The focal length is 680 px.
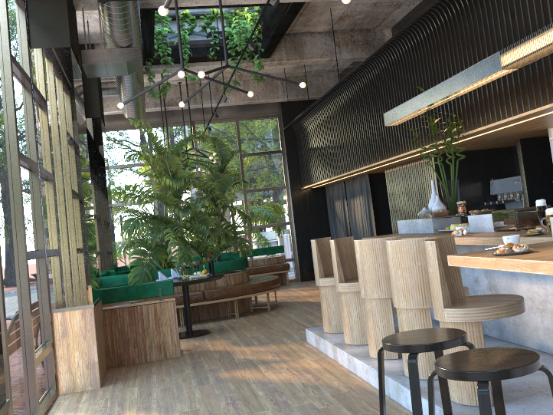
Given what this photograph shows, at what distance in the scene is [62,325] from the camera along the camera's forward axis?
654cm

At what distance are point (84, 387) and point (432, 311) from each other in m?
3.51

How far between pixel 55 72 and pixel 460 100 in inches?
164

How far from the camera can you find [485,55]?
661 centimetres

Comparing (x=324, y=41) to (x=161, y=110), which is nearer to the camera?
(x=324, y=41)

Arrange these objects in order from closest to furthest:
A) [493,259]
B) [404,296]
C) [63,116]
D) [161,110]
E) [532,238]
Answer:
[493,259] < [532,238] < [404,296] < [63,116] < [161,110]

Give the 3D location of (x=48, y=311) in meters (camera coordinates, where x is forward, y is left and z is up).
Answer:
(6.47, 2.10, -0.95)

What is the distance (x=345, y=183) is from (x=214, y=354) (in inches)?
261

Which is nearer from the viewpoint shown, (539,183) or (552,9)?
(552,9)

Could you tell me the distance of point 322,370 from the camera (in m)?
6.12

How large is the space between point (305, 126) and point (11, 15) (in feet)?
28.7

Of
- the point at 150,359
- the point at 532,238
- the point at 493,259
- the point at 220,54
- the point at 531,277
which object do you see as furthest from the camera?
the point at 220,54

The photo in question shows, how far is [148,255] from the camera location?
1066cm

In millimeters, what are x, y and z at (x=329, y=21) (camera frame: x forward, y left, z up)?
(10708, -848, 2985)

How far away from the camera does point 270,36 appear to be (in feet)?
32.2

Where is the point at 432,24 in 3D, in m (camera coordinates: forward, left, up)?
(7.61, -1.78, 2.10)

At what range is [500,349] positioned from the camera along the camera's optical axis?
9.36 feet

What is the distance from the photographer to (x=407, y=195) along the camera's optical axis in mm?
10405

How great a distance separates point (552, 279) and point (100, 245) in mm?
7320

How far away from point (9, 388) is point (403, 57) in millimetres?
6079

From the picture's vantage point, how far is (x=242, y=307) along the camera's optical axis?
429 inches

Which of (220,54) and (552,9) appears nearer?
(552,9)

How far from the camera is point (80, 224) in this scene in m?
6.61
